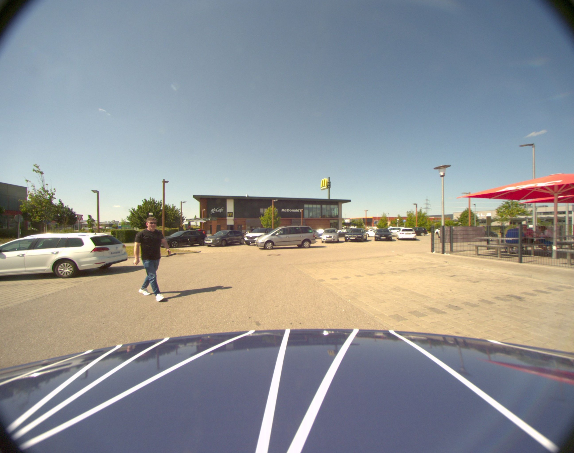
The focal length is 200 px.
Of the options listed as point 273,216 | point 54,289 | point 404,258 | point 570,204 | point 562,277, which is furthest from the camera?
point 273,216

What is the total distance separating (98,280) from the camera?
6943 mm

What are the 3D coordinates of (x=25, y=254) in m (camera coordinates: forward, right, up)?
(6.48, -8.45, -0.83)

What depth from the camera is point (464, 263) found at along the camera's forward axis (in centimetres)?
727

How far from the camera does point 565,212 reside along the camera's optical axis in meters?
11.6

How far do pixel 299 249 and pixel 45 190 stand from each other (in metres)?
18.5

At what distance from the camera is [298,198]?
2074 inches

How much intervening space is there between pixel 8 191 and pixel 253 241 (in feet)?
221

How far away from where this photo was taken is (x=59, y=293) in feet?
18.3

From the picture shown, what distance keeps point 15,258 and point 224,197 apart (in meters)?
42.7

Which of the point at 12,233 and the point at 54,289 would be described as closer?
the point at 54,289

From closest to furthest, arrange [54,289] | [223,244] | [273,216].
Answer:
[54,289] → [223,244] → [273,216]

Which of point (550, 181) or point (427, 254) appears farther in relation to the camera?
point (427, 254)

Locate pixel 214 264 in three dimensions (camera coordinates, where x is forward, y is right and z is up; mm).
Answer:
(9315, -3421, -1652)

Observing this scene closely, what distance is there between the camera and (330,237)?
19752 millimetres

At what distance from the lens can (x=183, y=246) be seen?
17.2 m

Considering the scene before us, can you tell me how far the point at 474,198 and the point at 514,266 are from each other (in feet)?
9.47

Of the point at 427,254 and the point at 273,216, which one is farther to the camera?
the point at 273,216

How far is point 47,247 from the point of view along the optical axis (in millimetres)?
6876

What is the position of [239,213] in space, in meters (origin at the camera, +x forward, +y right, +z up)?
(50.59, -12.13, 3.74)

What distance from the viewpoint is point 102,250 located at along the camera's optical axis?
714cm

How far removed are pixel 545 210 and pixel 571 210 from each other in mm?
97626

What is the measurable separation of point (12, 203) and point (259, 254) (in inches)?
2797
